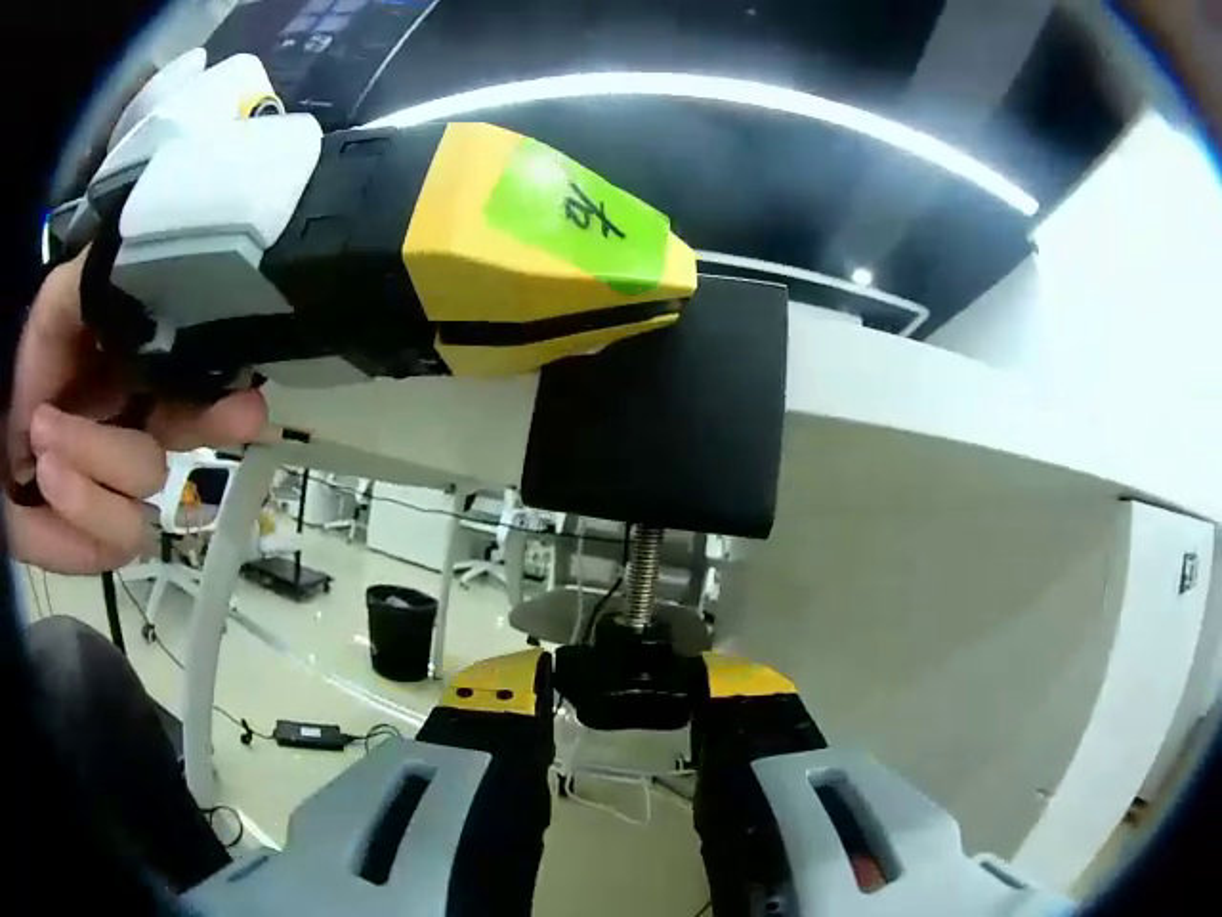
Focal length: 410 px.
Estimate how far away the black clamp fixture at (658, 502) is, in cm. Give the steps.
Real size ≈ 4.8 cm
Edge pixels: (524, 494), (774, 510)
Apparent size = √((774 − 524)² + (510 − 494)²) = 251 px
Depth = focal length × real size / apparent size = 410 × 4.8 / 251 = 7.8 cm
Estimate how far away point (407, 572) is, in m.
2.25
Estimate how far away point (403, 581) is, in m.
2.04
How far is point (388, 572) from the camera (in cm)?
212.2
